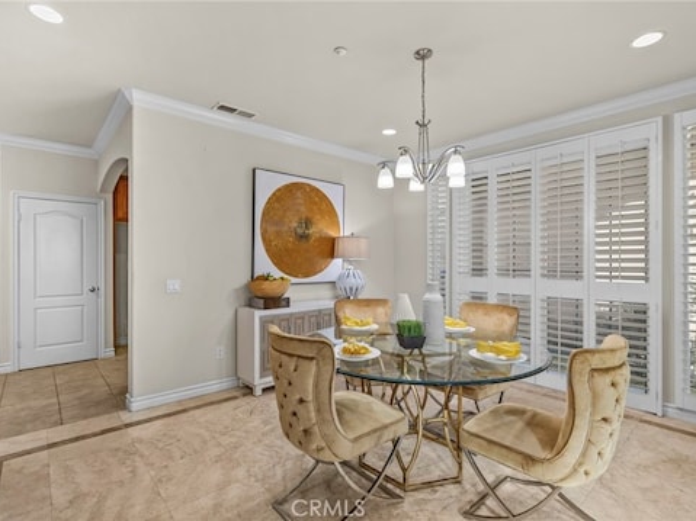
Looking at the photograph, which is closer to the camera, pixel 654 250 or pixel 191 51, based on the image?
pixel 191 51

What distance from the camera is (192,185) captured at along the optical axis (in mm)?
3586

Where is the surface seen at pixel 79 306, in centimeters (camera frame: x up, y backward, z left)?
(-57, -491, 332)

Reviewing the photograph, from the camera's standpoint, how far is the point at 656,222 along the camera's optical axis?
10.4 feet

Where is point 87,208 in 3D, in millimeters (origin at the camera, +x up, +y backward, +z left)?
(652, -4976, 3249)

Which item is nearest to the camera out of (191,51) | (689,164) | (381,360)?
(381,360)

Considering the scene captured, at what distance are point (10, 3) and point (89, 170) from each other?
10.4 ft

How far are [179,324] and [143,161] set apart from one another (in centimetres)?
141

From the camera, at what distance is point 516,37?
241 centimetres

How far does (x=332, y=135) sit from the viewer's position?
14.1ft

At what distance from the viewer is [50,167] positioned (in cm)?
467

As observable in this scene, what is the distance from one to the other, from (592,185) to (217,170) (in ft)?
11.1

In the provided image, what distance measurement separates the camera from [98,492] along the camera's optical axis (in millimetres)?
2160

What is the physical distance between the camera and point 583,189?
11.7 feet

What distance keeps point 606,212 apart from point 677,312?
0.95 m

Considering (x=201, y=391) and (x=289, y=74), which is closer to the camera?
(x=289, y=74)

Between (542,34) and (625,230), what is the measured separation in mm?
1856

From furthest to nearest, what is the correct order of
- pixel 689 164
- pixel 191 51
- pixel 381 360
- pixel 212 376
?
1. pixel 212 376
2. pixel 689 164
3. pixel 191 51
4. pixel 381 360

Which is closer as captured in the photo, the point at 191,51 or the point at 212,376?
the point at 191,51

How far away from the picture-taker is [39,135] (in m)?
4.33

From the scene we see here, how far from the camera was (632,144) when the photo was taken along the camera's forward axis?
3.33 meters

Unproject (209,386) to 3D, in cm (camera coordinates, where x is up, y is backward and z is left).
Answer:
(-118, -371, 129)

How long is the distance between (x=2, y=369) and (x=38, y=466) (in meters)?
2.72
